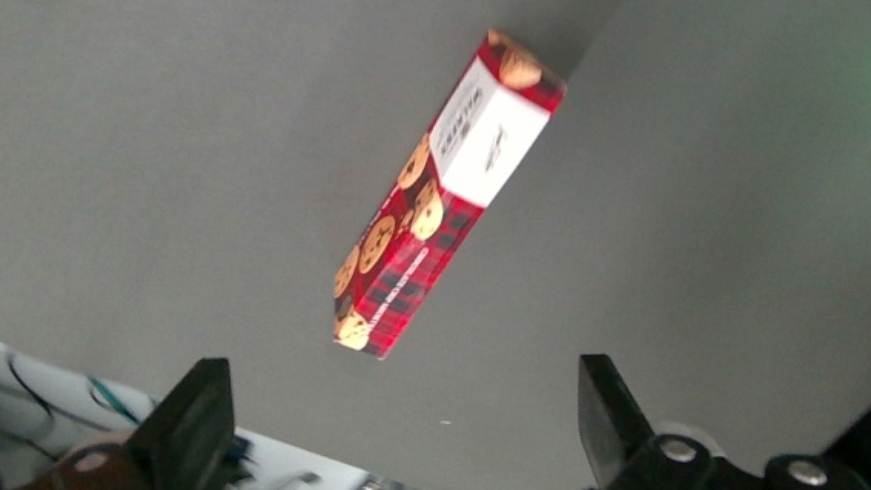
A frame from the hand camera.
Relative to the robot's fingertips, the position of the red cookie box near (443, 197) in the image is higher.
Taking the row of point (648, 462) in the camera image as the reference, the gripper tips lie above it.
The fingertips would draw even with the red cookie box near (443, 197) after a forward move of 9 in.
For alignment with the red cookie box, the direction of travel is right.
